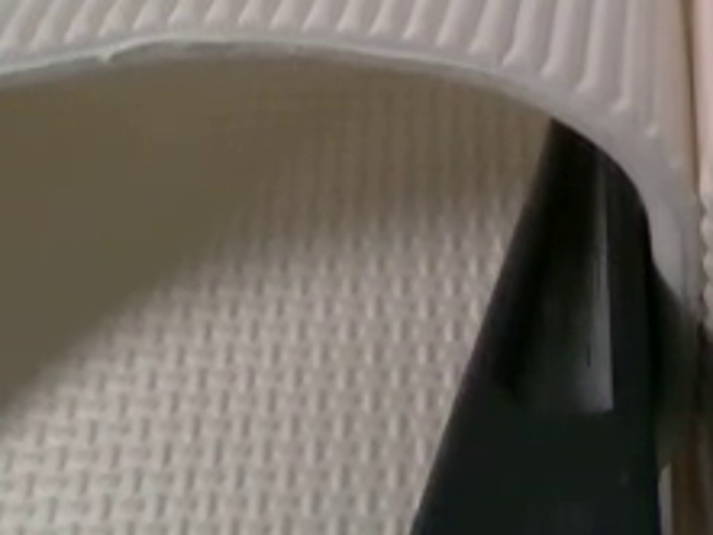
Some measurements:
What's the distance from my viewpoint to pixel [69, 352]?
Answer:
18.0 centimeters.
What's the distance from my viewpoint to pixel [185, 217]?
Answer:
18.6 centimeters.
What's the distance from my viewpoint to pixel [188, 372]?
Answer:
16.7 centimeters.
What's the distance from my viewpoint to pixel [495, 169]?
Answer:
18.0 centimeters.
